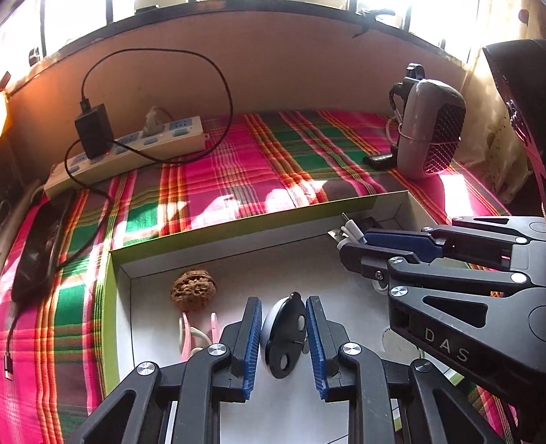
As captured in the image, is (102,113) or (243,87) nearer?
(102,113)

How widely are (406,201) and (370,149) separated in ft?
0.53

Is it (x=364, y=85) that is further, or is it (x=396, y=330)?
(x=364, y=85)

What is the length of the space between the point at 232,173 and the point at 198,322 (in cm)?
16.4

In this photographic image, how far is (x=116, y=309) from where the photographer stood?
4.52 inches

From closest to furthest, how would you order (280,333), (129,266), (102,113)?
(280,333) → (129,266) → (102,113)

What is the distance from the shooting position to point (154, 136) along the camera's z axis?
0.904 ft

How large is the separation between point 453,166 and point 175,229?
0.43 m

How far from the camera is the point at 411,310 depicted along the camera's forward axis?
6.8 cm

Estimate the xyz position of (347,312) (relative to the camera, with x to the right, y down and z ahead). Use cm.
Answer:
(4.9, 5.9, 14.2)

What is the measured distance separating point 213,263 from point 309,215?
0.253ft

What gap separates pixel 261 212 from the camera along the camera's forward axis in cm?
20.8

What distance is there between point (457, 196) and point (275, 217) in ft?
0.89

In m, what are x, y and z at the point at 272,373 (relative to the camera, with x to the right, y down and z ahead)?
(-0.001, 0.074, 0.099)

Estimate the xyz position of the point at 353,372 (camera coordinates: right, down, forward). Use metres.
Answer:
(0.027, 0.049, 0.063)

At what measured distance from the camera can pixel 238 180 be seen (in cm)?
24.5

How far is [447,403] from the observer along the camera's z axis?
0.128 ft

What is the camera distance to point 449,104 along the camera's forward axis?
187mm

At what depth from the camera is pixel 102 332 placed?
9.1 cm

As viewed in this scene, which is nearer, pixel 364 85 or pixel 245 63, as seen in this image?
pixel 245 63

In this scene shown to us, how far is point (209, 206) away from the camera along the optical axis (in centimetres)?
21.0

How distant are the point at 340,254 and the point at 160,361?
0.13 meters

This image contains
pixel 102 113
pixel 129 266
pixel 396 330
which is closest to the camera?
pixel 396 330
